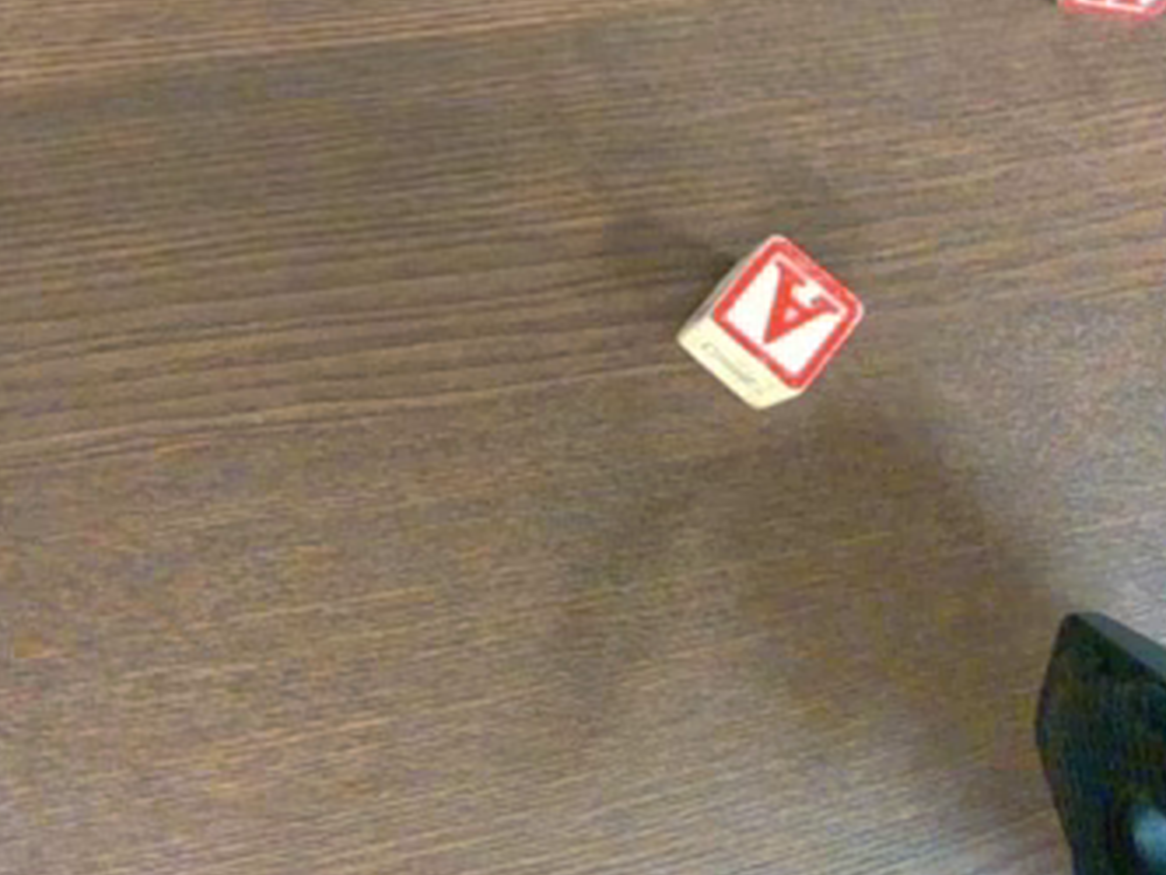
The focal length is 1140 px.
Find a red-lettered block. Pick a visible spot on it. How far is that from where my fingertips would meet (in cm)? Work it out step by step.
Where the fingertips would meet: at (481, 684), depth ≈ 9.5 cm
Red-lettered block: at (775, 320), depth ≈ 28.0 cm
Forward = object depth − fingertip depth = 28.0 − 9.5 = 18.5 cm
Right of the fingertips ≈ 7.0 cm
Down from the fingertips ≈ -2.5 cm
Total distance = √(forward² + right² + down²) = √(18.5² + 7.0² + (-2.5)²) = 19.9 cm
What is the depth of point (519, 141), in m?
0.32
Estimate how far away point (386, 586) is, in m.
0.29
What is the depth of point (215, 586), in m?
0.28
